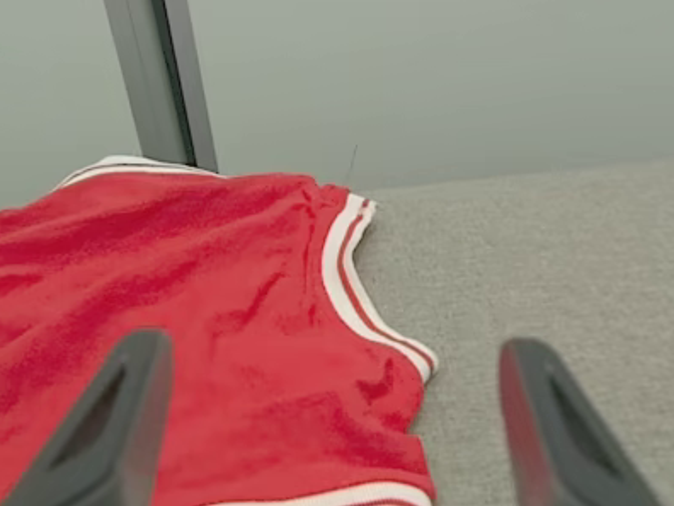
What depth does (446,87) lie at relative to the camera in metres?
0.707

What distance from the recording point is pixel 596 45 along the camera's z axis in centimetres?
68.8

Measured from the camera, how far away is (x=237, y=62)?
0.700 metres

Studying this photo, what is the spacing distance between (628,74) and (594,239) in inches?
14.58

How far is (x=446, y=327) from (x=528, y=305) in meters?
0.036

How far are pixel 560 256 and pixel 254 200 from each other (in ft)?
0.489

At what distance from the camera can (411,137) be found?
72.9 centimetres

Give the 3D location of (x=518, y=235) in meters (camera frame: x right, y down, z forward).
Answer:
(0.084, -0.008, 0.389)

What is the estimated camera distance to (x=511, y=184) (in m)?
0.451

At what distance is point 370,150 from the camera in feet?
2.414

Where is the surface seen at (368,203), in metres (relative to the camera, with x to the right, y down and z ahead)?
(0.015, -0.024, 0.407)

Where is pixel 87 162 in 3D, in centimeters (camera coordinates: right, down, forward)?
(-21.9, -7.9, 74.1)

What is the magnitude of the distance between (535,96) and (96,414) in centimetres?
66.5

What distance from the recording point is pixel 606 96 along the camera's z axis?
707mm

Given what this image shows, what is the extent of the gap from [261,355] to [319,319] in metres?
0.038

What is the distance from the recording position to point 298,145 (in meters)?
0.736

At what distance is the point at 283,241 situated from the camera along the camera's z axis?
38.9cm
